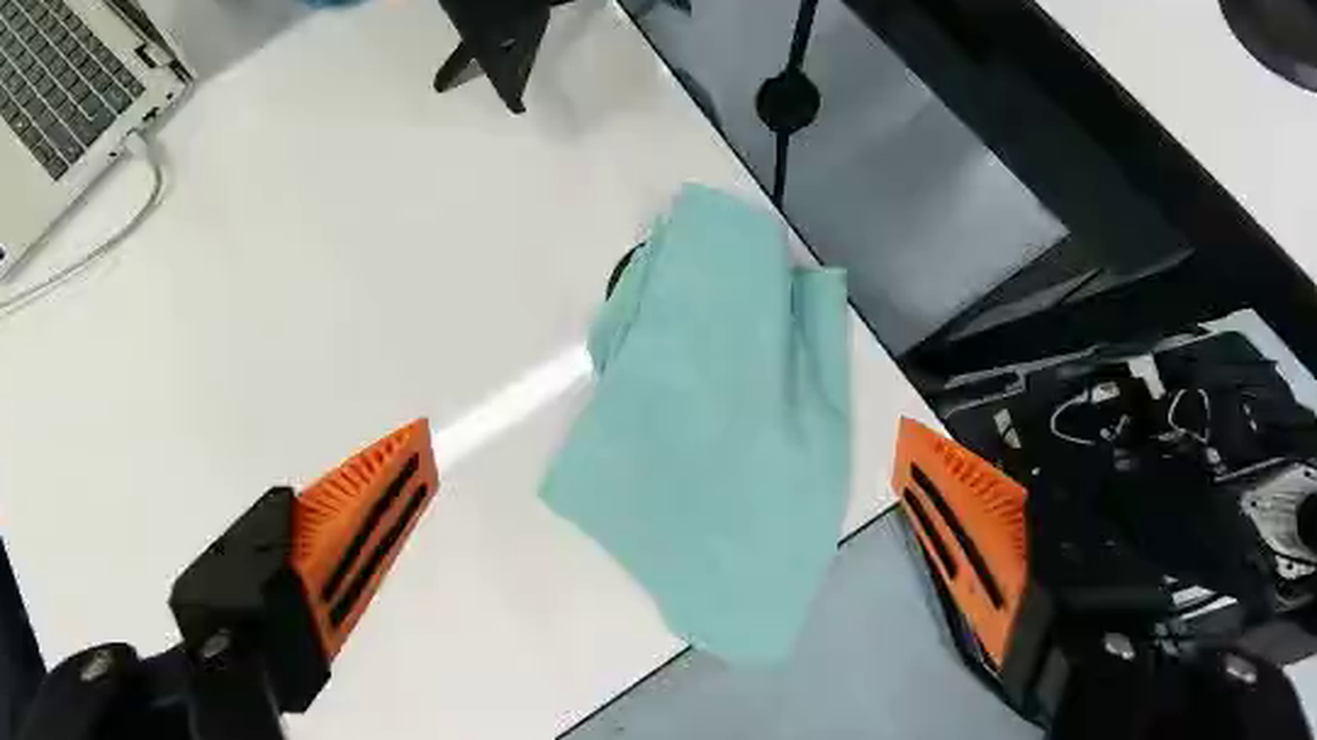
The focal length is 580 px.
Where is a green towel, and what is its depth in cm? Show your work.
Location: (699, 466)
Endpoints: (660, 607), (780, 227)
Span in pixels = sqrt((780 - 660)**2 + (607 - 227)**2) = 398 px
True span ~ 24.1 cm
Depth = focal length * true span / span in pixels = 580 * 24.1 / 398 = 35.1 cm
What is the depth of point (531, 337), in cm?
40.2
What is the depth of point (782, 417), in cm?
35.7
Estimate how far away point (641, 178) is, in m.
0.42
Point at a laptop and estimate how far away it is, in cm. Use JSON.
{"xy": [13, 81], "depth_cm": 47.2}
